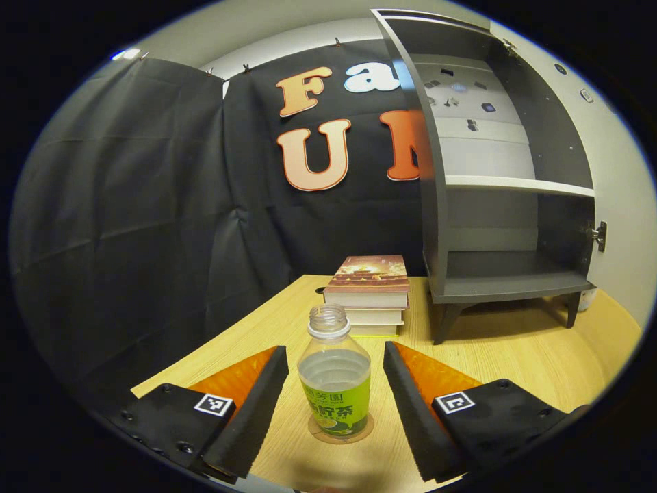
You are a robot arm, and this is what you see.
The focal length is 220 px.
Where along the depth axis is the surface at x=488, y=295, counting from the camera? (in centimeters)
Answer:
Approx. 27.6cm.
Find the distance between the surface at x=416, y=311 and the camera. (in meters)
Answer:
Approx. 0.497m.
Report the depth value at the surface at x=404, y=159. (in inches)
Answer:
Approx. 25.9in.
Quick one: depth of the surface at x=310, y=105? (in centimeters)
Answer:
Approx. 72.7cm.
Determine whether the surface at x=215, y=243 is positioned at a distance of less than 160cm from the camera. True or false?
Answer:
True.
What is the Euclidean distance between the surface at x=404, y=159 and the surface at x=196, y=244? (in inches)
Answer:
Approx. 32.7in.
